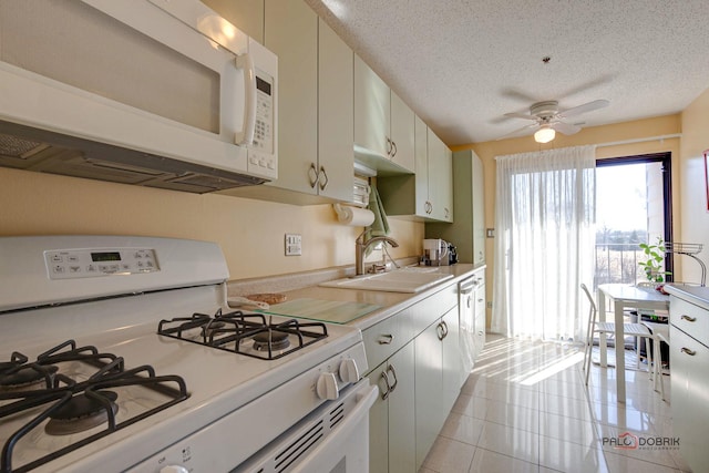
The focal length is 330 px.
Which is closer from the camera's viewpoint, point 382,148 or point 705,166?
point 382,148

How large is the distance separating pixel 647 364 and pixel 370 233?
2878mm

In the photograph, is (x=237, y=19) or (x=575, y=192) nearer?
(x=237, y=19)

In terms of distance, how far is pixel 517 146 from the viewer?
3895mm

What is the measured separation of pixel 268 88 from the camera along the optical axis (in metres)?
0.99

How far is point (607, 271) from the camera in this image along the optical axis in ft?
11.6

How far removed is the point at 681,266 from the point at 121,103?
4391 mm

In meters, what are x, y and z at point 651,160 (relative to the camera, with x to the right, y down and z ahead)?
(3.08, -0.79, 3.37)

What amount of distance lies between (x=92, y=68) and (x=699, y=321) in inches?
89.2

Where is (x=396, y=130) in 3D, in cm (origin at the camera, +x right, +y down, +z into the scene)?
(27, -70, 214)

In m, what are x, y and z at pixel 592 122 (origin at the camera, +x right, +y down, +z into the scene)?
(2.47, -1.19, 3.39)

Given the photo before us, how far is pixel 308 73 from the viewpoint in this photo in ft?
4.37

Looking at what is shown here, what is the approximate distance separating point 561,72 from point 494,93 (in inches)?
18.9

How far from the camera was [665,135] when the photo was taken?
3189 millimetres

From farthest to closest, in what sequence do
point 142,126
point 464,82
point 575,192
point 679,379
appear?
point 575,192, point 464,82, point 679,379, point 142,126

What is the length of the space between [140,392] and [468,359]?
2.44 metres

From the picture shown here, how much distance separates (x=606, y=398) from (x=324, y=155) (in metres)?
2.67

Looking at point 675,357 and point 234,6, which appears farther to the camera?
point 675,357

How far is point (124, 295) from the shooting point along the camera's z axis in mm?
874

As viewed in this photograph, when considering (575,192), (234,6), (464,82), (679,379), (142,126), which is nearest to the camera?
(142,126)

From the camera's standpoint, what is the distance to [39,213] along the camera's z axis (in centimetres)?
84

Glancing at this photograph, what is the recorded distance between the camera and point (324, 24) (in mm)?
1438

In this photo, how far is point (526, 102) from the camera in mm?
2885
